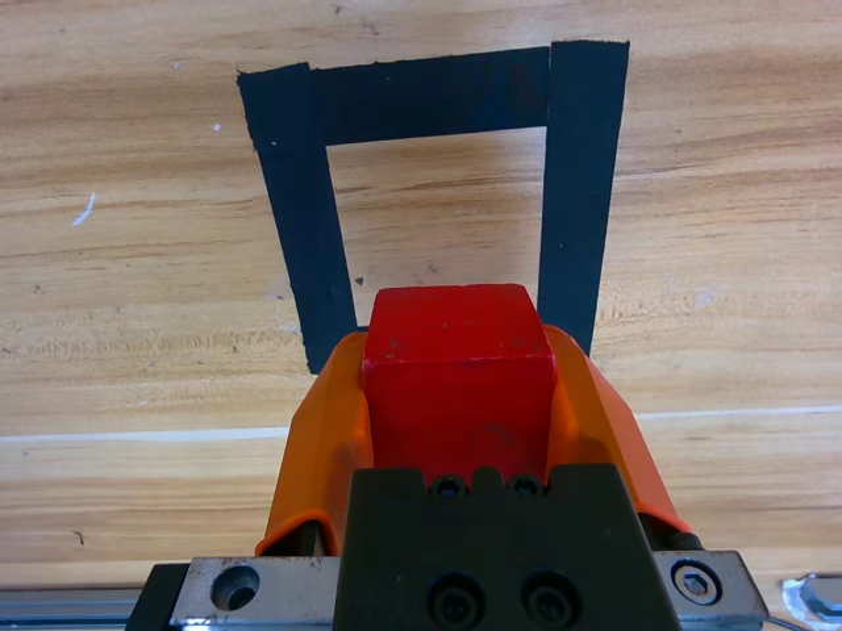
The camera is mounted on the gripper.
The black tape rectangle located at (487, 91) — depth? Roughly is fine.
14 centimeters
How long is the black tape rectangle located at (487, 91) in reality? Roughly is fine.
6 centimeters
